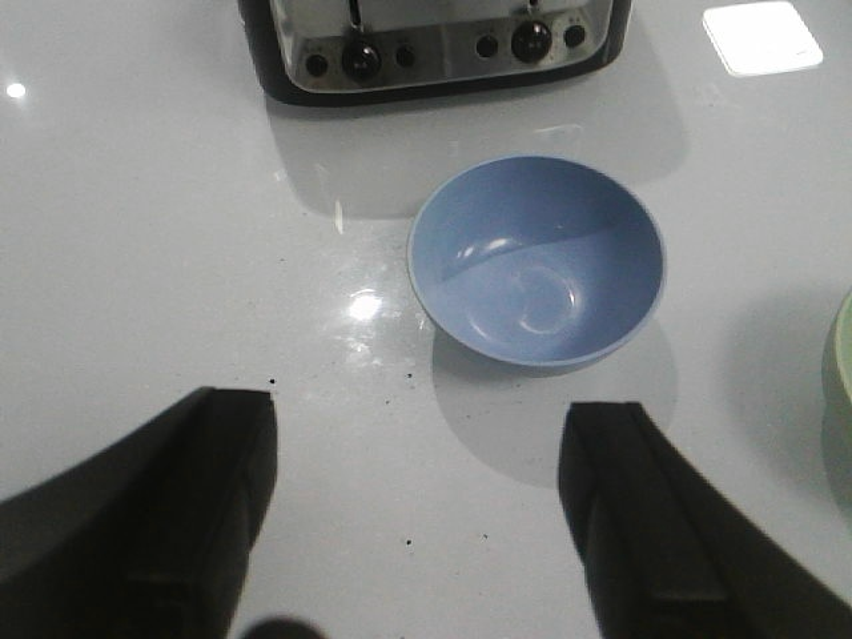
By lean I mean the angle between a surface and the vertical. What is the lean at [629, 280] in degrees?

27 deg.

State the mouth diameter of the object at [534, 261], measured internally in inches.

5.0 in.

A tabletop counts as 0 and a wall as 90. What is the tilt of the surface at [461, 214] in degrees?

67 deg.

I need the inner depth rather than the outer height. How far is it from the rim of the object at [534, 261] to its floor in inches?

2.1 in.

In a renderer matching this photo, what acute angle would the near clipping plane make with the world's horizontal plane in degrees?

29 deg.

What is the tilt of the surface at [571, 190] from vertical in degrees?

23 deg.

